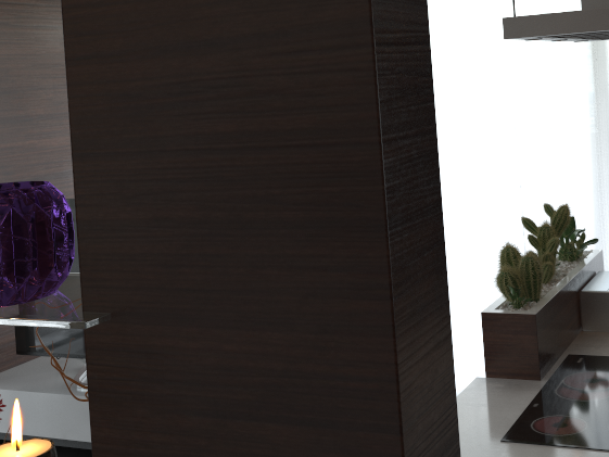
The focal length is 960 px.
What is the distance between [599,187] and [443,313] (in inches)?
156

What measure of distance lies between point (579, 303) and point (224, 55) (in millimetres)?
2982

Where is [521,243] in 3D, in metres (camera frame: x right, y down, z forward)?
(1.08, 0.08, 4.77)

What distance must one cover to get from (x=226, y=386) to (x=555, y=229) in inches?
112

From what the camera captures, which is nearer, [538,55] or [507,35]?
[507,35]

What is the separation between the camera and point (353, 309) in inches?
27.2

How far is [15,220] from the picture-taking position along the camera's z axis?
842mm

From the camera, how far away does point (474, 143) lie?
4.74m

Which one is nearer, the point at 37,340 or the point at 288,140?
the point at 288,140

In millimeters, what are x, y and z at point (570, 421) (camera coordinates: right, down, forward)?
(714, 513, 2636)

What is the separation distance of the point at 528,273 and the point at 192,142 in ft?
8.16

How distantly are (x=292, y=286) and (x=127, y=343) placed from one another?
160mm

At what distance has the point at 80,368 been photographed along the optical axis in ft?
15.2

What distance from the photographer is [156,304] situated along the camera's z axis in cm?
77

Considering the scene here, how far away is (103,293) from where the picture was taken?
80cm

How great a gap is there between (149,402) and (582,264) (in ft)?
10.0

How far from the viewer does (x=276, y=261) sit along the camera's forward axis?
0.72 m

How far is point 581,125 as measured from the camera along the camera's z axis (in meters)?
4.55

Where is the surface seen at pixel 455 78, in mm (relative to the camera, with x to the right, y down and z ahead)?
(762, -751, 4777)

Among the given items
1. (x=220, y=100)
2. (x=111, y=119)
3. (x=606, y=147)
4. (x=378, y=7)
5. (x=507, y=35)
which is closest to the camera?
(x=378, y=7)

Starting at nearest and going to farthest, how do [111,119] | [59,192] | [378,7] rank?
[378,7] < [111,119] < [59,192]

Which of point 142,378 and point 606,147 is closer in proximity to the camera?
point 142,378

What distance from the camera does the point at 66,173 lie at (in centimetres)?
501
